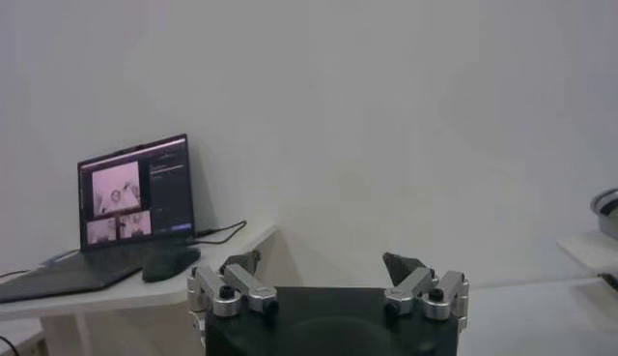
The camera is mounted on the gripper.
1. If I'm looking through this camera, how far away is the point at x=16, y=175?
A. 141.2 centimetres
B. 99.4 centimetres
B. 99.4 centimetres
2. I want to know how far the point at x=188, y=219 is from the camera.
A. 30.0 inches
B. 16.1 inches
A. 30.0 inches
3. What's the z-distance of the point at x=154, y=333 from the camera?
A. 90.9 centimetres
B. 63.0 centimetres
A. 90.9 centimetres
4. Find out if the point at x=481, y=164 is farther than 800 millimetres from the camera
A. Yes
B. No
B. No
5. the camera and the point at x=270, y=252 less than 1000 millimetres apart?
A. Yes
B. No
A. Yes
